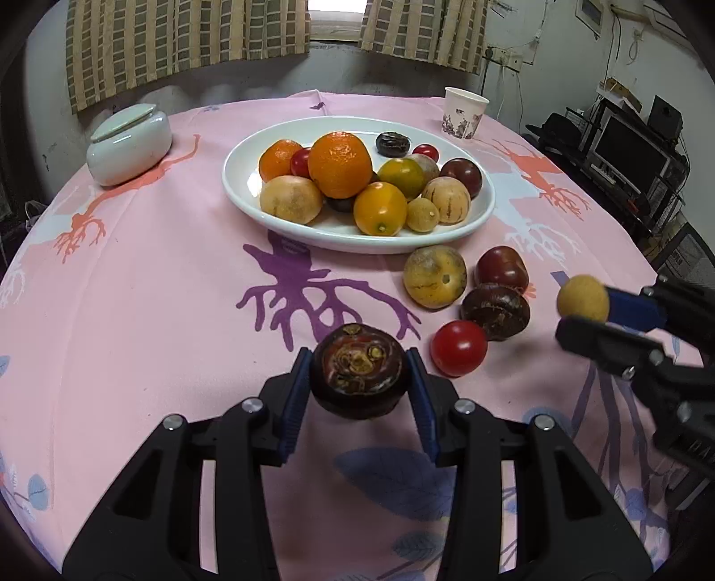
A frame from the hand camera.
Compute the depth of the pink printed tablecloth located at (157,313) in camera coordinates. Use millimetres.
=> 144 mm.
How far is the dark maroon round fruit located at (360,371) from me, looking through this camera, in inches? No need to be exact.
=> 4 in.
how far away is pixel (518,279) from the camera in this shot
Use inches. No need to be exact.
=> 6 in.
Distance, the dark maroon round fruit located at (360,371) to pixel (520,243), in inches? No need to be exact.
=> 8 in.
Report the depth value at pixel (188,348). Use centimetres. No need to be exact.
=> 13 cm.
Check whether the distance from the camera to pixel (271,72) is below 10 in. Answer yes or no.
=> No.
